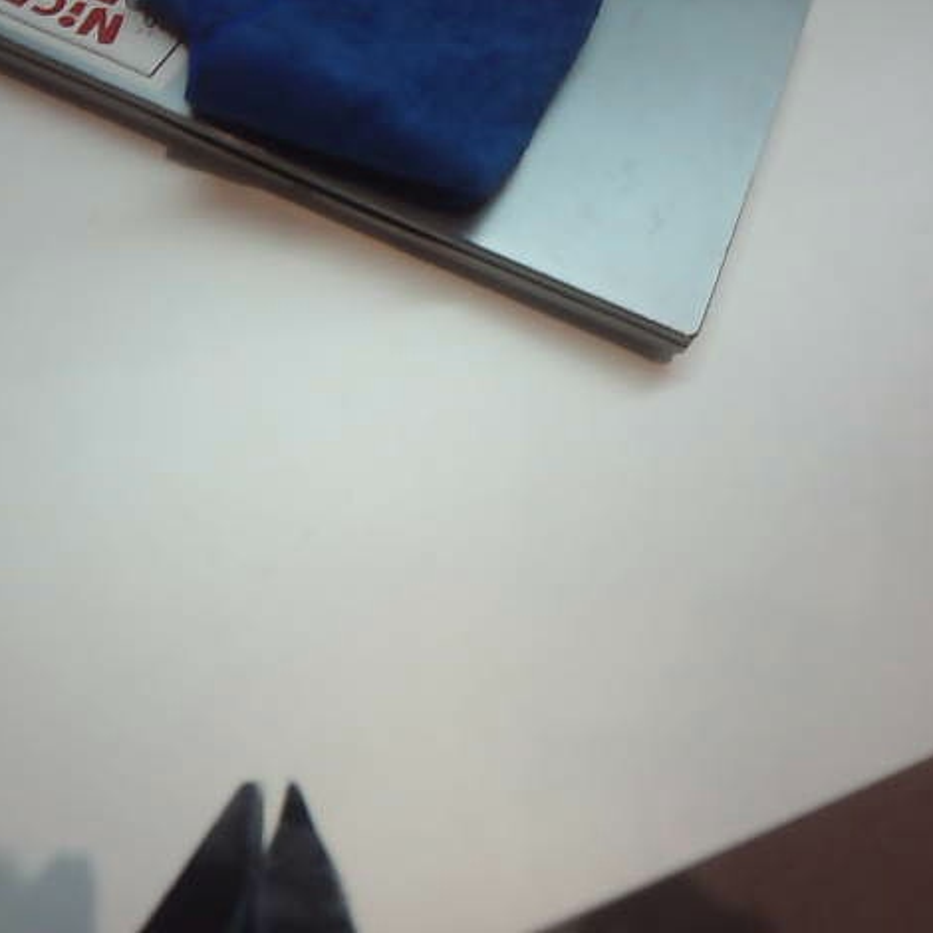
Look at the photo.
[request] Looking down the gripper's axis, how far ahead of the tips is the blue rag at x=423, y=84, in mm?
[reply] 299 mm
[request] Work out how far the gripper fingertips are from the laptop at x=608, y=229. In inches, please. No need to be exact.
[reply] 12 in
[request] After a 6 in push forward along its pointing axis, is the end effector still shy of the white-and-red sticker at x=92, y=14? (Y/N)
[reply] Y
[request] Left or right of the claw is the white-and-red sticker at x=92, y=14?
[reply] left
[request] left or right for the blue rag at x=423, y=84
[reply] right
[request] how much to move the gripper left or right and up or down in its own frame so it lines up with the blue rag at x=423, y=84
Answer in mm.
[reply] right by 31 mm / up by 38 mm
